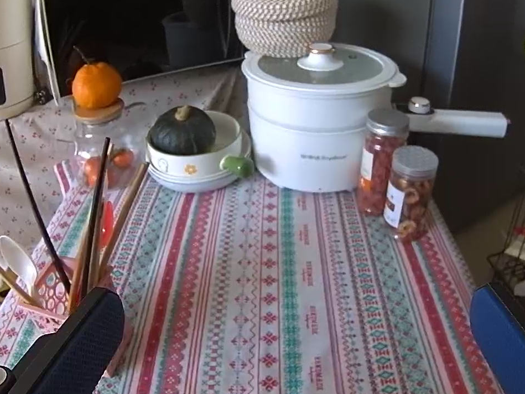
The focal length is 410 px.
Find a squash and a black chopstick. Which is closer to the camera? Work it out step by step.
Squash: pixel (182, 131), depth ≈ 60.4 cm
Black chopstick: pixel (50, 249), depth ≈ 35.3 cm
Compare the depths: 35.3 < 60.4
Answer: black chopstick
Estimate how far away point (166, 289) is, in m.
0.465
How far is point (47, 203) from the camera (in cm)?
75.7
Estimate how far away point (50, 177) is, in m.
0.736
